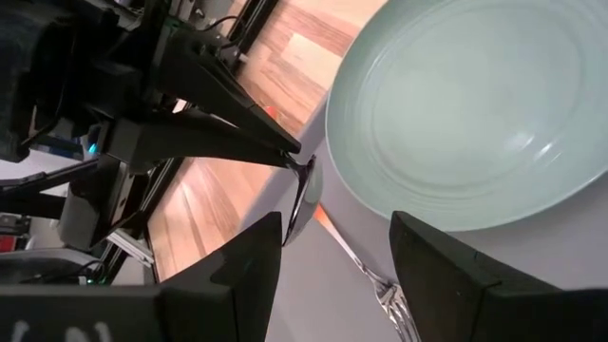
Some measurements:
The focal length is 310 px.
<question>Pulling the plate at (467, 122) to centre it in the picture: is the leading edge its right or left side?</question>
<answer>left</answer>
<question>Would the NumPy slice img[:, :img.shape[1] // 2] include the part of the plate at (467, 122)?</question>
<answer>no</answer>
